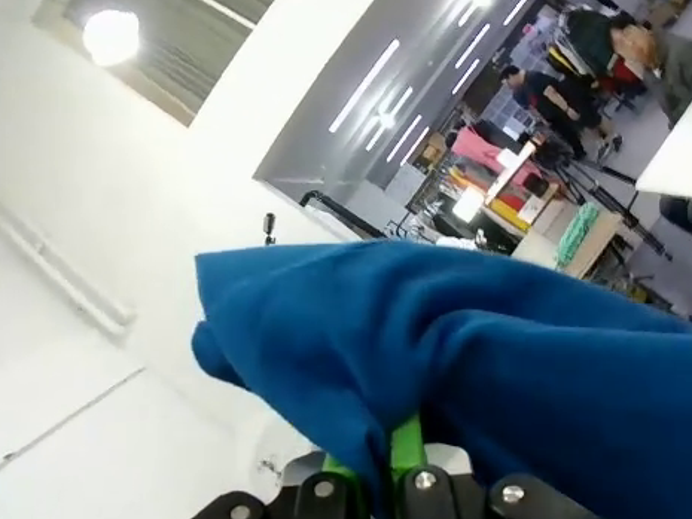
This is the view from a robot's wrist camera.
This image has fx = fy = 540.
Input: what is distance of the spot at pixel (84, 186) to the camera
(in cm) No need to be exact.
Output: 435 centimetres.
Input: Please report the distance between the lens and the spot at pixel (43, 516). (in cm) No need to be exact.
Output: 270 centimetres.
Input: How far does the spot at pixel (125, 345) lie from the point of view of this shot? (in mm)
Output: 4521 millimetres.
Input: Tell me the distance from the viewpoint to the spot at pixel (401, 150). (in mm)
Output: 6414 millimetres.
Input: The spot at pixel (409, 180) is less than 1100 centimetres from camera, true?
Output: Yes.
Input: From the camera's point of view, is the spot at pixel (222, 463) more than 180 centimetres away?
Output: Yes.
